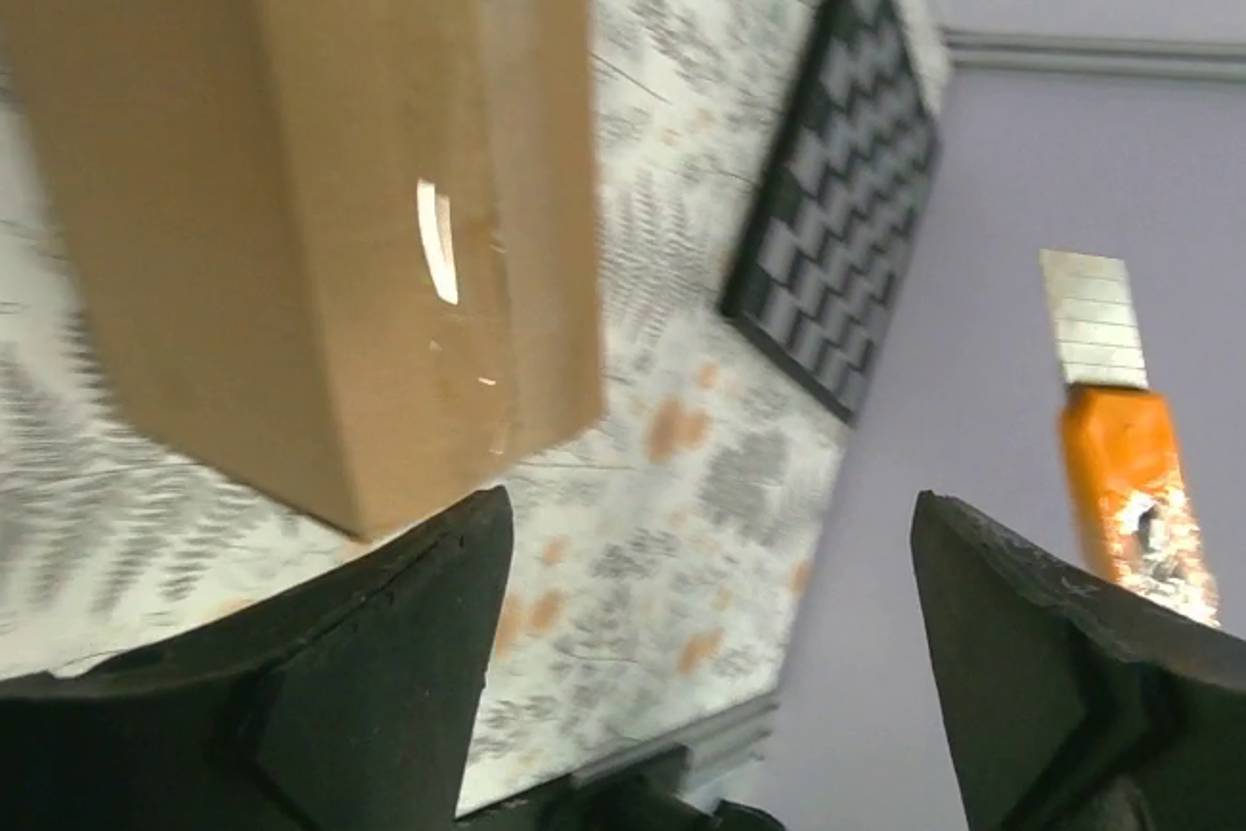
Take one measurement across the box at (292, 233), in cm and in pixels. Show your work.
True span ~ 14.2 cm
Edge pixels: (66, 242), (594, 223)
Span in pixels = sqrt((594 - 66)**2 + (242 - 223)**2) = 528 px
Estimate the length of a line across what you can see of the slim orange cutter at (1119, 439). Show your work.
True span ~ 2.3 cm
Edge pixels: (1063, 454), (1172, 426)
Span in pixels = sqrt((1172 - 1063)**2 + (454 - 426)**2) = 113 px
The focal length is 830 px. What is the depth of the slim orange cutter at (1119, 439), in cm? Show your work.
Distance from the camera = focal length * true span / span in pixels = 830 * 2.3 / 113 = 16.9 cm
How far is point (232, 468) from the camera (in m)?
0.223
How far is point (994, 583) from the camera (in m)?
0.106
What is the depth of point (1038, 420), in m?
0.830
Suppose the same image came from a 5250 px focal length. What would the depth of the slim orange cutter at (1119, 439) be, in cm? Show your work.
Distance from the camera = focal length * true span / span in pixels = 5250 * 2.3 / 113 = 106.9 cm
